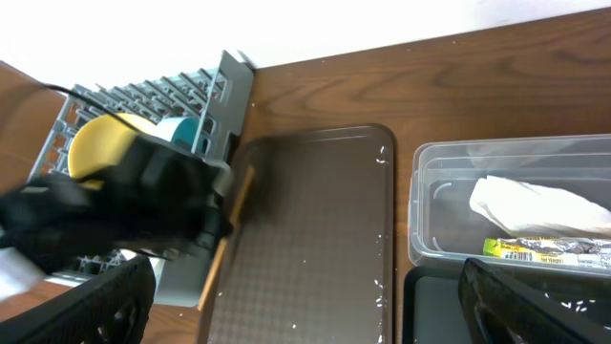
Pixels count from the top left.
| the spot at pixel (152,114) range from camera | 743 mm |
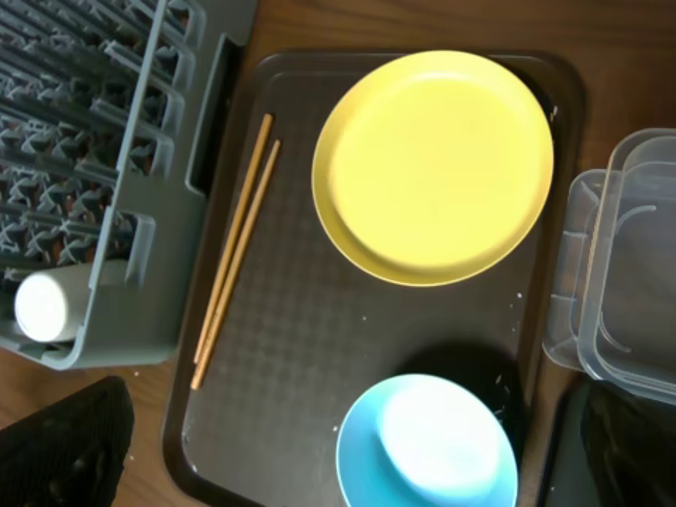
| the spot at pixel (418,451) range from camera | 339 mm |
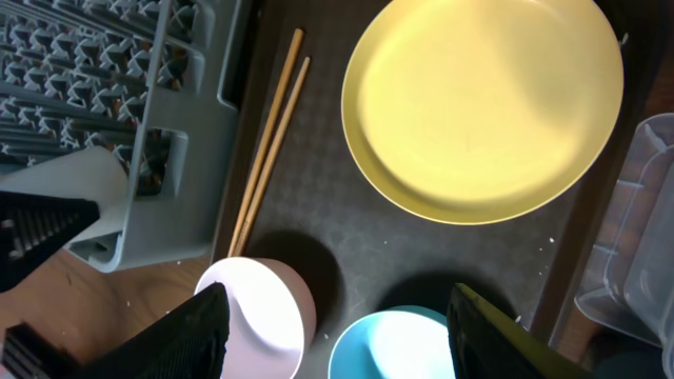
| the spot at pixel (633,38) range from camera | 220 mm |
